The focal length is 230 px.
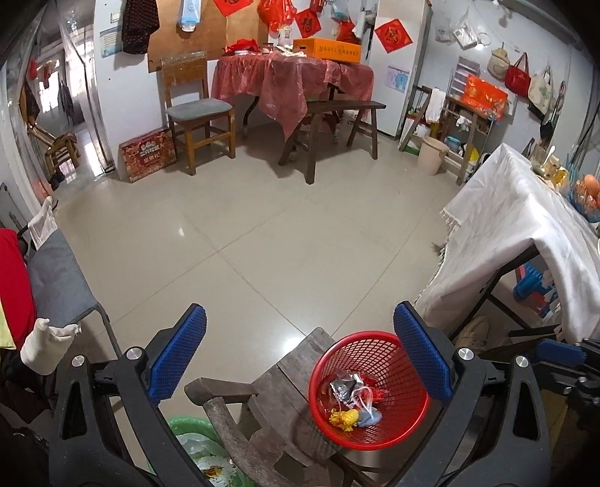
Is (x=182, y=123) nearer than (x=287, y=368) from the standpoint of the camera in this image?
No

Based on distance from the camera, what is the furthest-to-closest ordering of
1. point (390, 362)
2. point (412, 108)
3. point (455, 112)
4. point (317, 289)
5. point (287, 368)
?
point (412, 108) > point (455, 112) > point (317, 289) > point (287, 368) > point (390, 362)

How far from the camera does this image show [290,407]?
40.3cm

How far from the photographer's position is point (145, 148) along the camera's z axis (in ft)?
4.13

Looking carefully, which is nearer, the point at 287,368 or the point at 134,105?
the point at 287,368

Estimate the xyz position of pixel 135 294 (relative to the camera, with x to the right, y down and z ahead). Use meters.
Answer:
(-0.700, 0.230, 0.778)

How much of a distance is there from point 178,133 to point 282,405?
1.72 metres

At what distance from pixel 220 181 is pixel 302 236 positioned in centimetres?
67.4

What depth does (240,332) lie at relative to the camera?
0.75m

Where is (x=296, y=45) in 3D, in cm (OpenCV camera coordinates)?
(-3.1, -129.0, 112.3)

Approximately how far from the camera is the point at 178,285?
84.6cm

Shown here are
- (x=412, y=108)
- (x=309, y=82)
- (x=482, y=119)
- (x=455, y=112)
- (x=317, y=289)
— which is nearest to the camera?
(x=317, y=289)

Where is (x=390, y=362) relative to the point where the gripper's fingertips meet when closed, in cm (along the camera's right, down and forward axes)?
(17.6, 20.3, 25.2)

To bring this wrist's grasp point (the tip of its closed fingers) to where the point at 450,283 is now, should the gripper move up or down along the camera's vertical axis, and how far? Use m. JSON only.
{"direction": "down", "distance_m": 0.045}

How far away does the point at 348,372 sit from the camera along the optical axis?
0.40 metres

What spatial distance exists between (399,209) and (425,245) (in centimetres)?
30.3

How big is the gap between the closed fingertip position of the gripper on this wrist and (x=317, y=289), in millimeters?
801

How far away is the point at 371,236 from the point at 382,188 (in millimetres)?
507

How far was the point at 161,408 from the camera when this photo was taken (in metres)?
0.51

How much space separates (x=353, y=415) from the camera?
1.087ft

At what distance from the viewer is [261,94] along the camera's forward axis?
118.6 cm

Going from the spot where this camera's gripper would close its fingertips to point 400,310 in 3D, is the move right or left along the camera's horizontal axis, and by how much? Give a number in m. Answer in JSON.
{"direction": "right", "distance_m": 0.049}

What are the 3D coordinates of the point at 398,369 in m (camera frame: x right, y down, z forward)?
(0.190, 0.250, 0.367)

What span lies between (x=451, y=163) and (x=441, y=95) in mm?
668

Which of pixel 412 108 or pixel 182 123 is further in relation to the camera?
pixel 412 108

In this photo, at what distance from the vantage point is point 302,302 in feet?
2.84

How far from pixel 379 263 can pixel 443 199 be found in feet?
3.22
